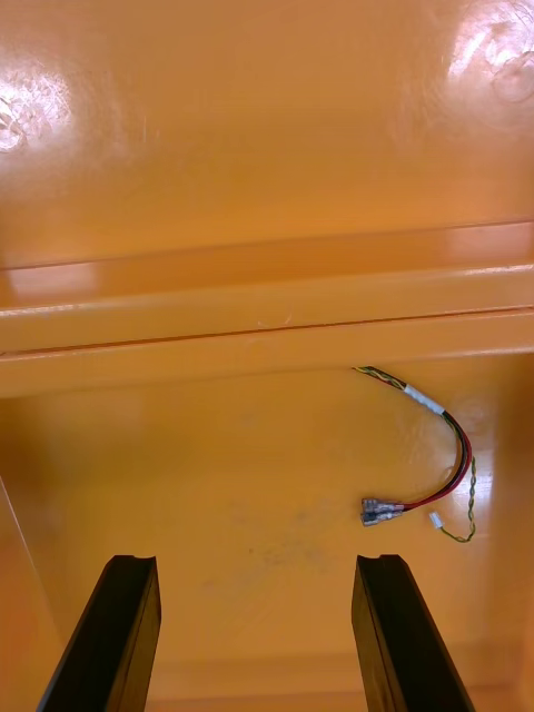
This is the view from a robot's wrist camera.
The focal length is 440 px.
hey which is further back, the point at <96, 462> or the point at <160, 82> -> the point at <96, 462>
Which is farther from the spot the photo was taken from, the point at <308, 303> or the point at <197, 231>? -> the point at <197, 231>
I need to know if the point at <373, 185> is closer than 24 centimetres to the camera. Write 1 for yes and 0 for no. -> 1
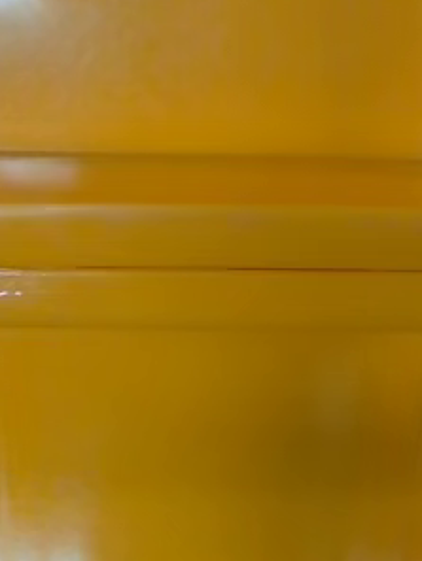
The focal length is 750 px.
hey which is further back, the point at <343, 520> or the point at <84, 257> -> the point at <343, 520>
Which is farther from the spot the photo was taken from, the point at <301, 250> or the point at <144, 490>? -> the point at <144, 490>
I need to know if the point at <313, 467> is closer than 40 centimetres to the camera. Write 1 for yes and 0 for no. -> 1
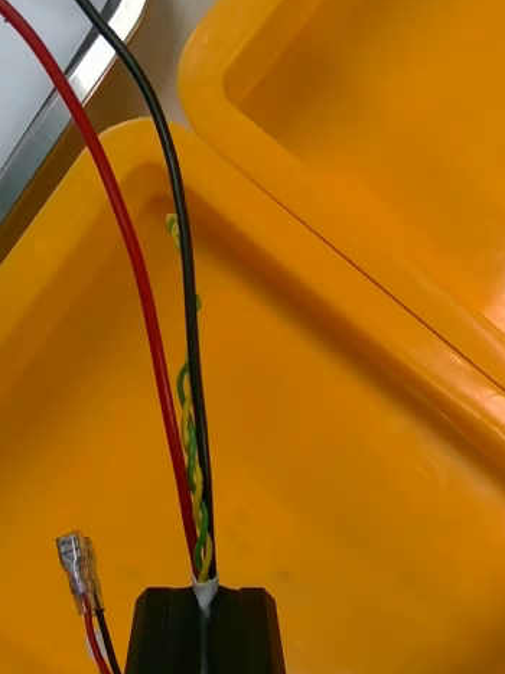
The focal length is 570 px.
I need to know if the point at <263, 77> is closer than 10 centimetres to the camera. Write 1 for yes and 0 for no. -> 0
